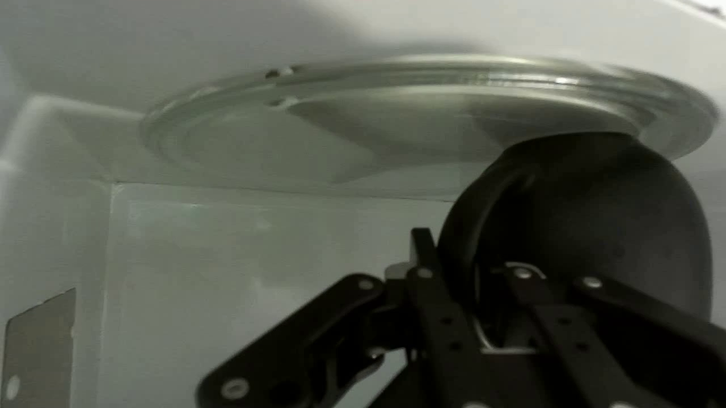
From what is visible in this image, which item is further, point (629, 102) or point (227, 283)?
point (227, 283)

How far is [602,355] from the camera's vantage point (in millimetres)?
83

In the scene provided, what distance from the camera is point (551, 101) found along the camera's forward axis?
0.458ft

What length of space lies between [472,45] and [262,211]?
1.019 feet

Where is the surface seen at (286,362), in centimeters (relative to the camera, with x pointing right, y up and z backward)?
(-1.7, -3.4, -8.9)

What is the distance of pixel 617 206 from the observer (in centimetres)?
15.1

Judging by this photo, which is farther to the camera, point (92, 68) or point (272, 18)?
point (92, 68)

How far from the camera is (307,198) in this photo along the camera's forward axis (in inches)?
15.75

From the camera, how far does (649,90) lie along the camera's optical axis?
0.129 metres

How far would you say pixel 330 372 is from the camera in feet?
0.340

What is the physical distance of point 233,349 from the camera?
0.371 metres

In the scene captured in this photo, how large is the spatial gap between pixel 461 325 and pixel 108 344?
0.346 metres

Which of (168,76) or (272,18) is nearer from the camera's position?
(272,18)

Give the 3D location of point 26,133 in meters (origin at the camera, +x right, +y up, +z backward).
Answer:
(-0.123, 0.026, -0.151)

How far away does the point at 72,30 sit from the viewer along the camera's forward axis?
102 millimetres

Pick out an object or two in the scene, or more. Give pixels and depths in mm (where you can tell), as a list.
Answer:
- black cup (612, 215): 150 mm
- glass turntable (385, 141)

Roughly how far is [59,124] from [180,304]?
0.218 metres

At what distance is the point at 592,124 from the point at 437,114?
62 millimetres
